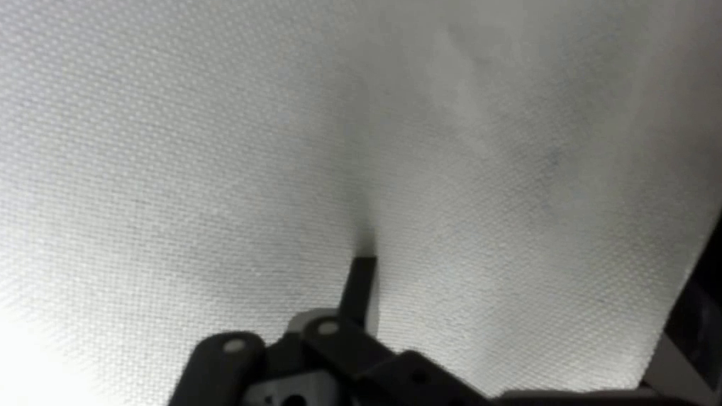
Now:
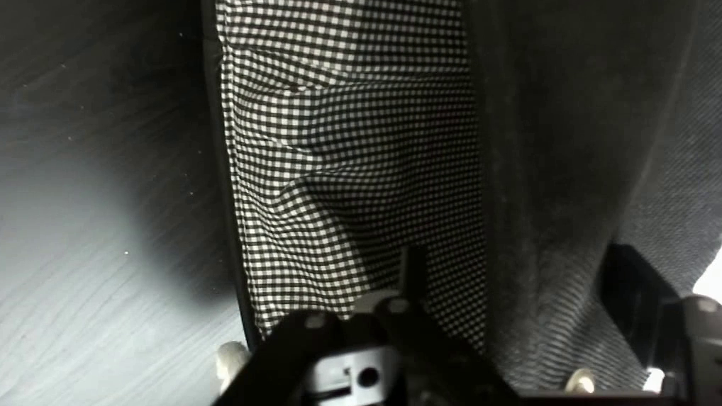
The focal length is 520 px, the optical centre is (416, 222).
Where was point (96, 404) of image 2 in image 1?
out of view
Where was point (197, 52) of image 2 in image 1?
out of view
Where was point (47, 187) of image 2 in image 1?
out of view
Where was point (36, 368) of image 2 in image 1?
out of view
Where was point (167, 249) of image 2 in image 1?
out of view
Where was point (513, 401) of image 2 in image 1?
on the gripper
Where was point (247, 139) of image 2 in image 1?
out of view
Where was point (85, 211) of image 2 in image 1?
out of view
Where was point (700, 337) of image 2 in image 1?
on the gripper
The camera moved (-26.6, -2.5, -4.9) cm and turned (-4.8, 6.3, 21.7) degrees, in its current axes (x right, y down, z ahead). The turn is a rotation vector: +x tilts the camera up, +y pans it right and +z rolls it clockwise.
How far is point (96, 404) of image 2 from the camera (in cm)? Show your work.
In image 1: out of view, so can't triangulate
Depth by eye ≈ 38.9 cm
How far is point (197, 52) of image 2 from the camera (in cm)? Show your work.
In image 1: out of view, so can't triangulate
Depth by eye ≈ 36.3 cm
